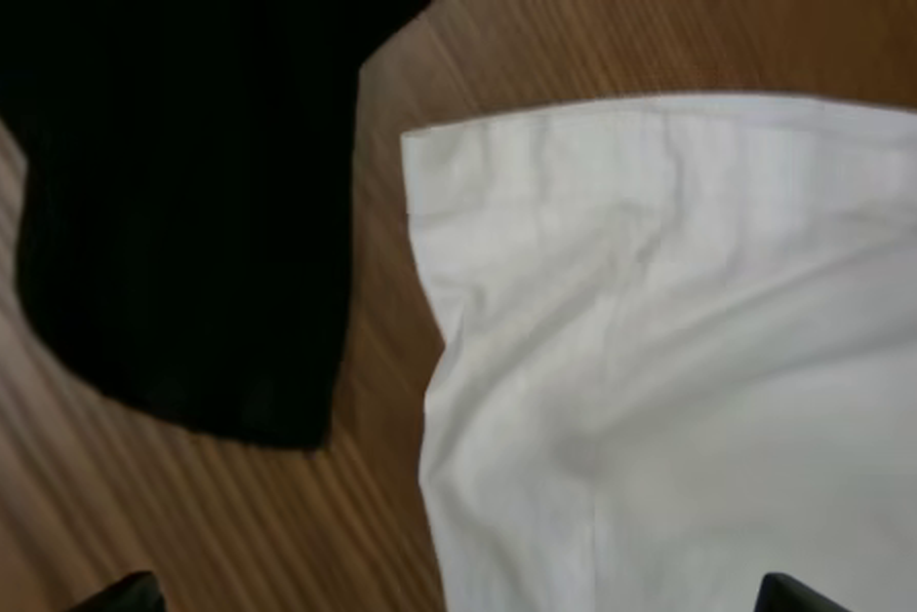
Which gripper side, left or right, should face away from the white hem near (x=673, y=128) for a sideways push, as the camera sees it? Answer: Left
A puck slides from the black cloth near (x=177, y=206) horizontally toward the left border of the image. Will it go over the image's central vertical line? Answer: No
